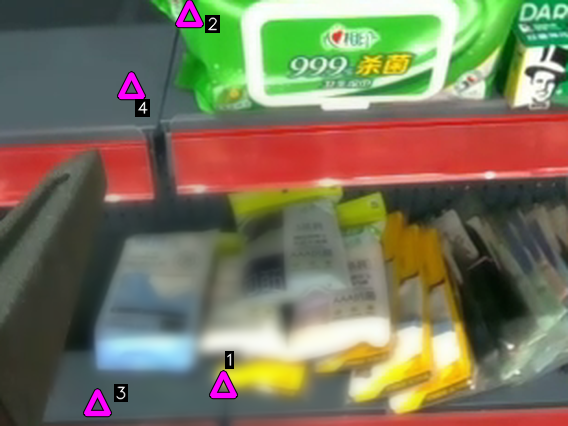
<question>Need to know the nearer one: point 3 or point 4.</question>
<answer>Point 4.</answer>
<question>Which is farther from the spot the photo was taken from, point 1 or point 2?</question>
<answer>Point 1.</answer>
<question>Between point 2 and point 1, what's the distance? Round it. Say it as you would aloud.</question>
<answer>Forty-eight centimetres.</answer>
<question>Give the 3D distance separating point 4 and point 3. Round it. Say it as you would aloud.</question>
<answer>Forty-two centimetres.</answer>
